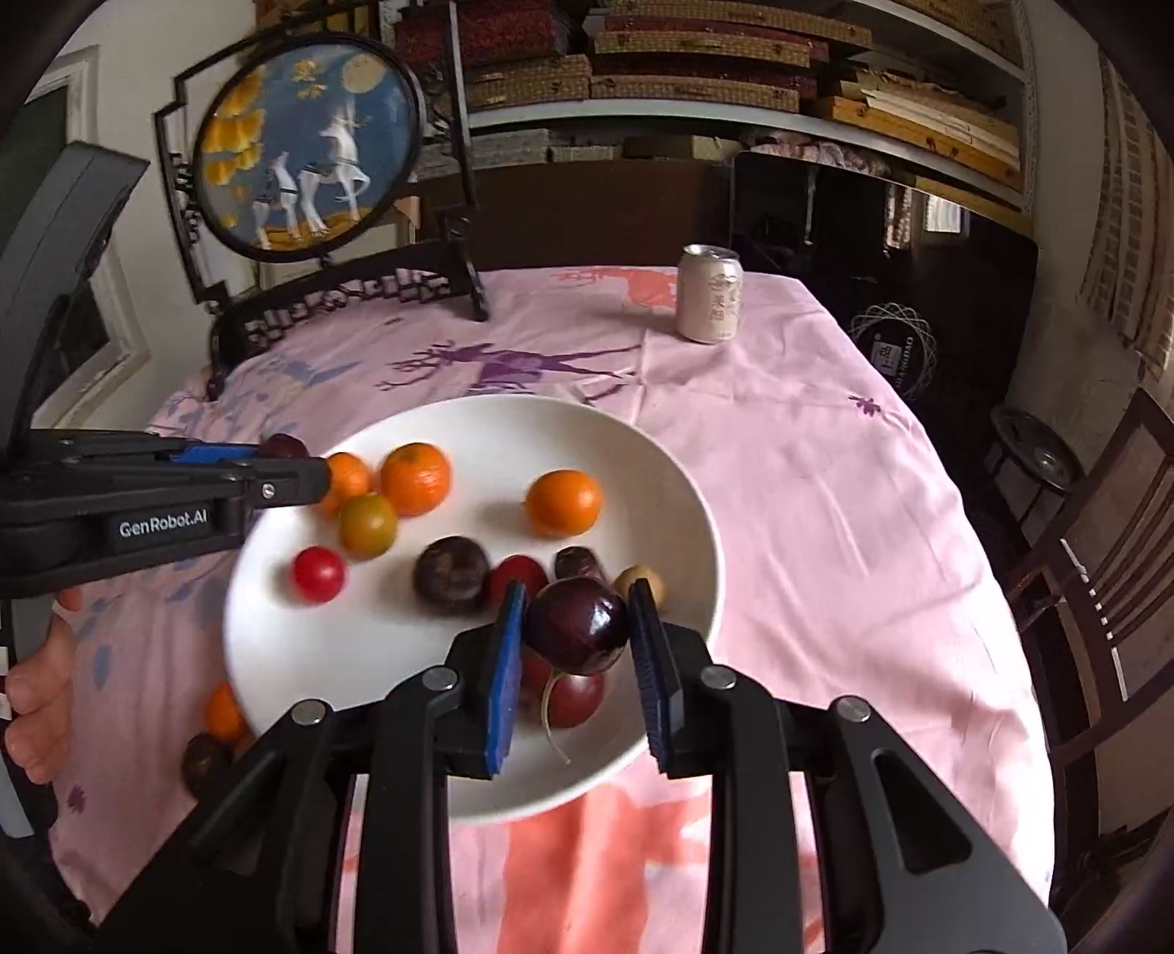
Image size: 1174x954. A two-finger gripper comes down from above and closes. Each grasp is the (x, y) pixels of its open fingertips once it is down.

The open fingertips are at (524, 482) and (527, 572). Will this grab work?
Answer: No

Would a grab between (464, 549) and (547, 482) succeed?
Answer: No

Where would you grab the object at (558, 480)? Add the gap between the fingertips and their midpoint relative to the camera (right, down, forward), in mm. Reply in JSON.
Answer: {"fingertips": [[523, 551], [611, 493]], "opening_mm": 60, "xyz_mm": [-6, 22, 238]}

